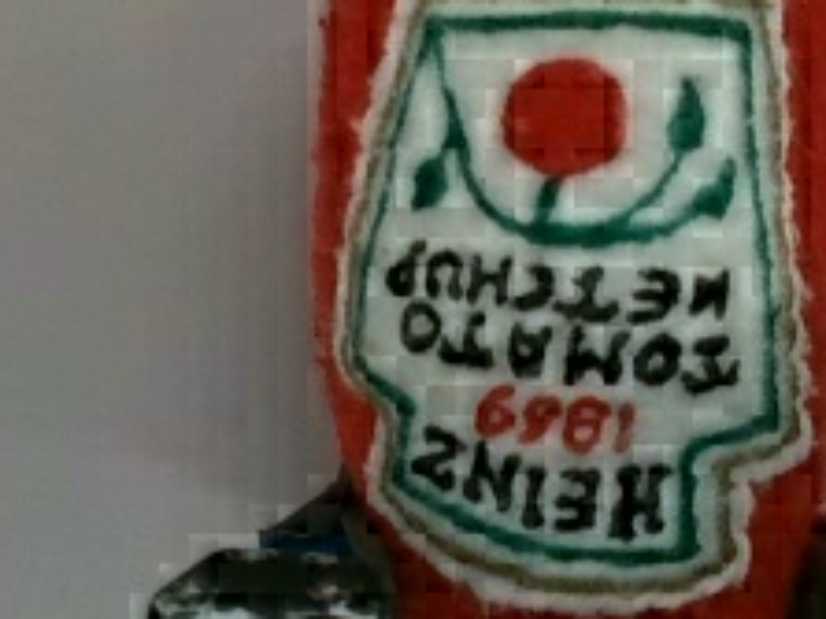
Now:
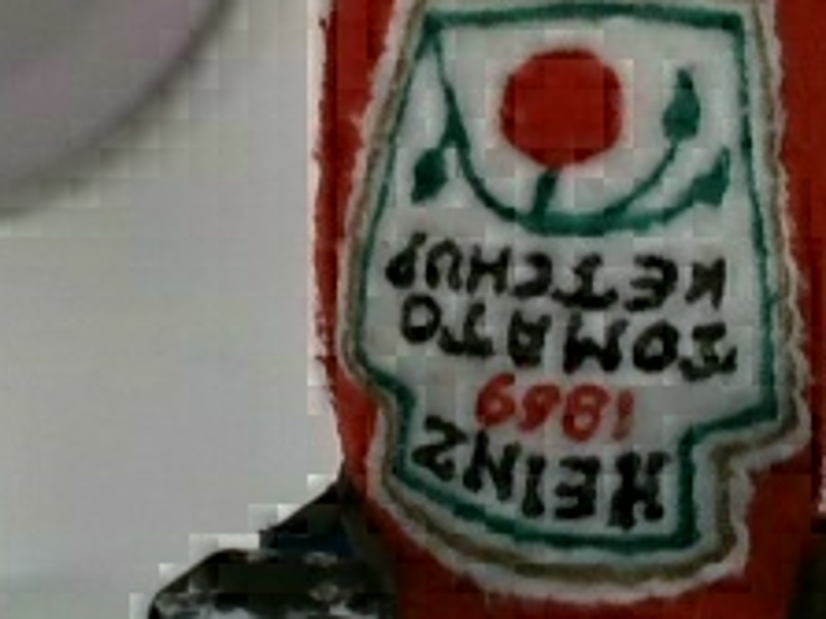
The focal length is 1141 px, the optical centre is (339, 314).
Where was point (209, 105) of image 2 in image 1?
out of view
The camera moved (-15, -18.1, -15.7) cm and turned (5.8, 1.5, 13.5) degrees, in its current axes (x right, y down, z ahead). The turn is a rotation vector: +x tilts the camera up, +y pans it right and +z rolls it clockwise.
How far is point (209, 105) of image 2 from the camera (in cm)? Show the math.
Match in image 1: out of view, so can't triangulate
Estimated depth: about 34.5 cm
